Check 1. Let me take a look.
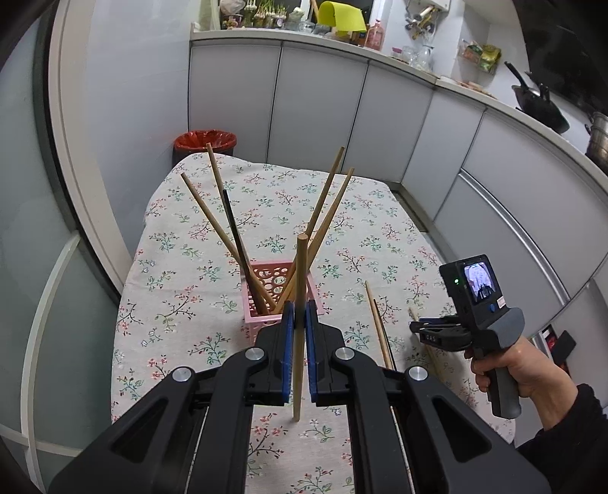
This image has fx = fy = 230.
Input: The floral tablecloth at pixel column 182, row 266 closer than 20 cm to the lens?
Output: No.
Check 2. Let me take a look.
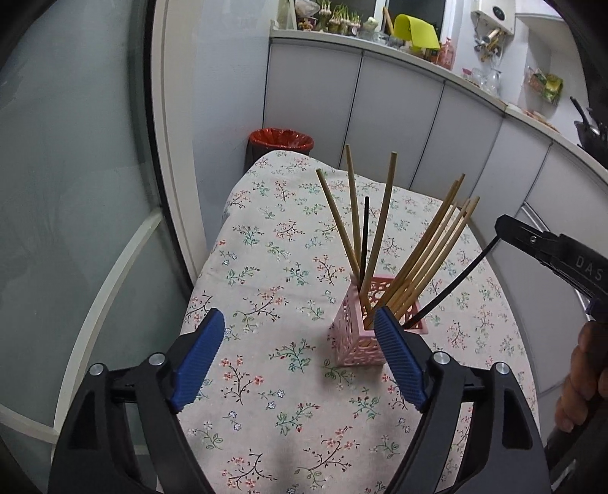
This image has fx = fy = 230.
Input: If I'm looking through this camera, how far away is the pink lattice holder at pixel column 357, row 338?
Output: 20.3 cm.
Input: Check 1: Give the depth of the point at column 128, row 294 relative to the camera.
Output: 27.9 cm.
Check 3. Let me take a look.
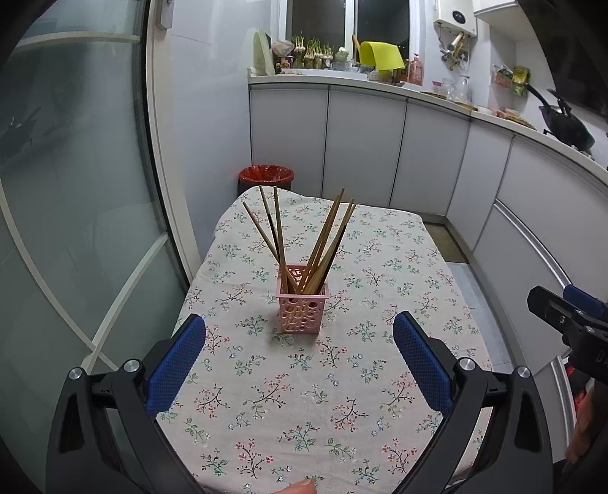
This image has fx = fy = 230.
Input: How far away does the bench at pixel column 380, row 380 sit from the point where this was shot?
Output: 31.4 cm.
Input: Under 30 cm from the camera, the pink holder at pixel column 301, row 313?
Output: No.
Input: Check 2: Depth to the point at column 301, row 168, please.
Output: 55.3 cm.
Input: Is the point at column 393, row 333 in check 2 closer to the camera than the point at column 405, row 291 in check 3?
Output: Yes.
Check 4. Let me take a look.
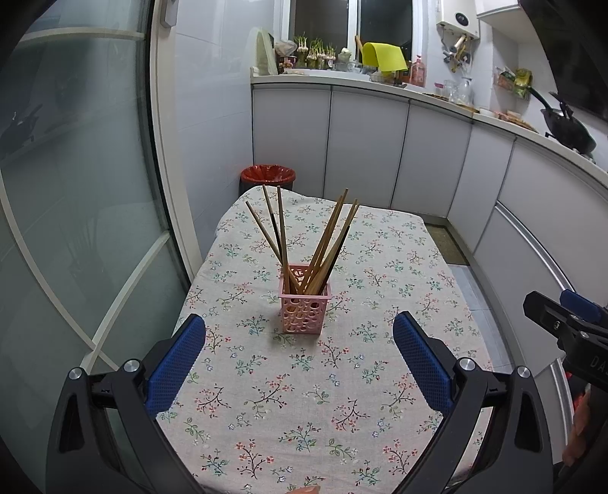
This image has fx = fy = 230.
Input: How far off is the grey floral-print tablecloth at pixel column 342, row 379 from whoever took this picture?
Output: 31.9 cm.
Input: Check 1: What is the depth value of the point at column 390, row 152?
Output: 114.2 cm.
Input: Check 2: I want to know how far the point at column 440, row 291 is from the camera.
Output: 36.9 cm.
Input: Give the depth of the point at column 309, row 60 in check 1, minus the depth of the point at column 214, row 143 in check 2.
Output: 19.3 cm.
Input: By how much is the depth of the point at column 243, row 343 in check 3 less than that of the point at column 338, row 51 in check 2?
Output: 33.7 cm.
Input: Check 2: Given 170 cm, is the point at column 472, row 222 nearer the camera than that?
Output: Yes.
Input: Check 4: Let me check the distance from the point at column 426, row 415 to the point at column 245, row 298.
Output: 39.2 cm.
